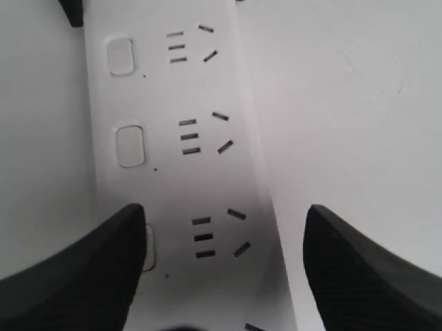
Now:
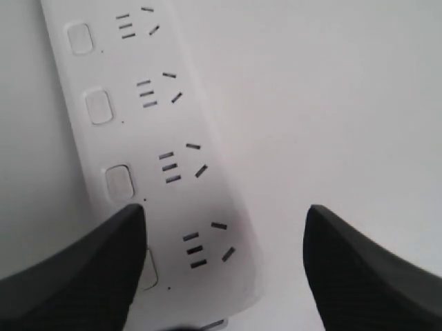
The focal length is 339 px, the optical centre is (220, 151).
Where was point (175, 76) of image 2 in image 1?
[242, 219]
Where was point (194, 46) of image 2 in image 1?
[268, 154]
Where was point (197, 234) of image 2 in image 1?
moved
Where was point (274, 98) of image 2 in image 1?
hidden
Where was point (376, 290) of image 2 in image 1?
on the gripper
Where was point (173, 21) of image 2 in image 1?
[250, 138]
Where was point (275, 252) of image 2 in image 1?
out of view
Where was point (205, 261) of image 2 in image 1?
moved
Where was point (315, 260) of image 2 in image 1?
on the gripper
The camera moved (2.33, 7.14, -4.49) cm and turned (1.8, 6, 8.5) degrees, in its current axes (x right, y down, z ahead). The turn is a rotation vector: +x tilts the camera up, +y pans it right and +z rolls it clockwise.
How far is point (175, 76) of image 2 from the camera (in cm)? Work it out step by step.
Same point in image 1: (242, 219)
Lens distortion: small
With the camera's turn undone = (242, 219) rotated by (-1.8, -6, -8.5) degrees = (217, 229)
Disparity in y = 229 - 76 = 153 px
Pixels from centre = 229 - 151 = 78 px
Depth = (focal length * move down - pixels from centre * move ahead) / disparity = (339 * 7.14 - 78 * (-4.49)) / 153 = (2420.46 - (-350.22)) / 153 = 2770.68 / 153 = 18.1 cm
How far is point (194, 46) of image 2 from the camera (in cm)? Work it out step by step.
Same point in image 1: (268, 154)
Lens distortion: small
With the camera's turn undone = (268, 154) rotated by (-1.8, -6, -8.5) degrees = (233, 160)
Disparity in y = 160 - 46 = 114 px
Pixels from centre = 160 - 151 = 9 px
Depth = (focal length * move down - pixels from centre * move ahead) / disparity = (339 * 7.14 - 9 * (-4.49)) / 114 = (2420.46 - (-40.41)) / 114 = 2460.87 / 114 = 21.6 cm
